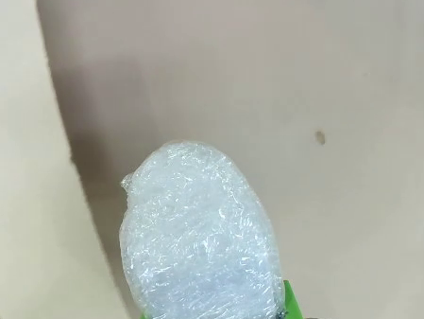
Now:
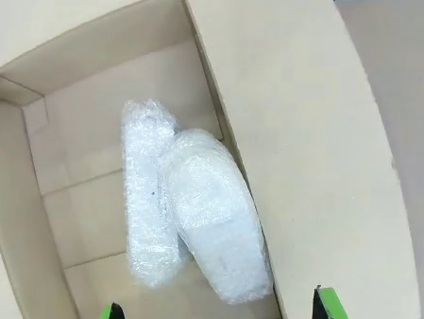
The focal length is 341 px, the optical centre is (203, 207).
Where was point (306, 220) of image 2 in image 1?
out of view
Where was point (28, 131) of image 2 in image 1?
out of view
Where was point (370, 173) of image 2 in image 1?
[46, 169]
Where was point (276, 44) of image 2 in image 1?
out of view
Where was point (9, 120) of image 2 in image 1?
out of view
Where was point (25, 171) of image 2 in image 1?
out of view
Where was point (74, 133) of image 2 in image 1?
out of view
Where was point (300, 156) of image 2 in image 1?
out of view
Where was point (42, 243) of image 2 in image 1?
out of view
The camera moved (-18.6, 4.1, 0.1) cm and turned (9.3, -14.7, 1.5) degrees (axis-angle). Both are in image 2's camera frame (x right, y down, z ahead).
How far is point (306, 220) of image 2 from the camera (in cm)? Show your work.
Match in image 1: out of view, so can't triangulate
Estimated depth ≈ 26.3 cm
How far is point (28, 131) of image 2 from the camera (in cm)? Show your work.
Match in image 1: out of view, so can't triangulate
Estimated depth ≈ 39.9 cm
